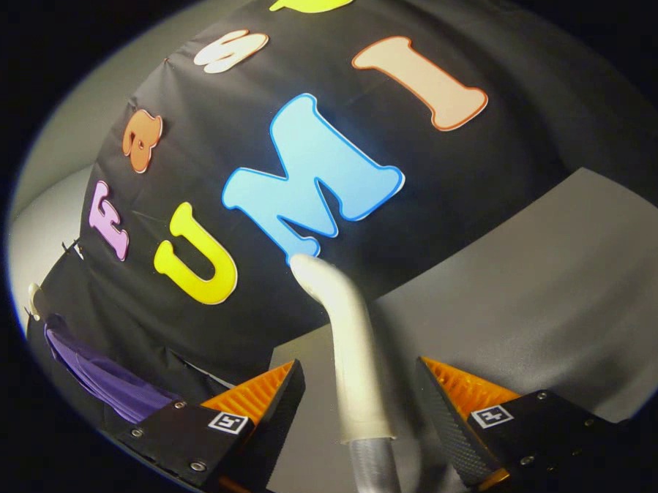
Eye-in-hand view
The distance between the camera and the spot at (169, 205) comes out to 0.58 m.
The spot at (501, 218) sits 0.42 m from the camera.
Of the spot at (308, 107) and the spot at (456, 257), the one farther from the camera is the spot at (308, 107).
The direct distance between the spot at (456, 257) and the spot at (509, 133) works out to 0.39 m.
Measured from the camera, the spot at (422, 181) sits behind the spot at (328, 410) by 0.24 m.
